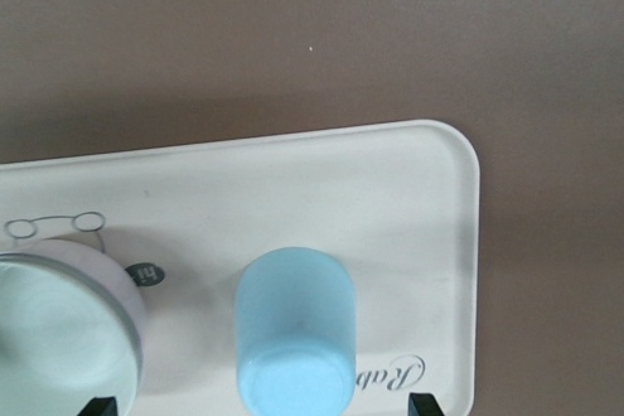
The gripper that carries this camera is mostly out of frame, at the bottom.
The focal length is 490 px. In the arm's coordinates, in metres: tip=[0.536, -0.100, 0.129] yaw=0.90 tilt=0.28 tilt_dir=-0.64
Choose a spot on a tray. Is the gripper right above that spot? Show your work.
Tray: at (381, 196)
Going straight down, the gripper lands at: (276, 242)
Offset right in the image ≈ 0.061 m
Offset up in the image ≈ 0.027 m
Image right, in the arm's axes = (cos(yaw), sin(yaw)) = (cos(0.90), sin(0.90)) = (0.622, 0.783)
Image up, in the arm's axes = (-sin(yaw), cos(yaw)) = (-0.783, 0.622)
Move = offset right × image right + offset up × image up = 0.061 × (0.622, 0.783) + 0.027 × (-0.783, 0.622) = (0.017, 0.065) m
Target = tip + move = (0.536, -0.100) + (0.017, 0.065) = (0.553, -0.035) m
Length of the move = √(0.017² + 0.065²) = 0.067 m
Lined up (within 0.02 m)? 0.067 ≥ 0.02, so no
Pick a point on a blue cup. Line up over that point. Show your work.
Blue cup: at (296, 318)
Going straight down, the gripper lands at: (276, 242)
Offset right in the image ≈ 0.011 m
Offset up in the image ≈ -0.009 m
Image right, in the arm's axes = (cos(yaw), sin(yaw)) = (cos(0.90), sin(0.90)) = (0.622, 0.783)
Image up, in the arm's axes = (-sin(yaw), cos(yaw)) = (-0.783, 0.622)
Move = offset right × image right + offset up × image up = 0.011 × (0.622, 0.783) + (-0.009) × (-0.783, 0.622) = (0.014, 0.003) m
Target = tip + move = (0.536, -0.100) + (0.014, 0.003) = (0.550, -0.097) m
Length of the move = √(0.014² + 0.003²) = 0.014 m
Lined up to begin with (within 0.02 m)? 0.014 < 0.02, so yes
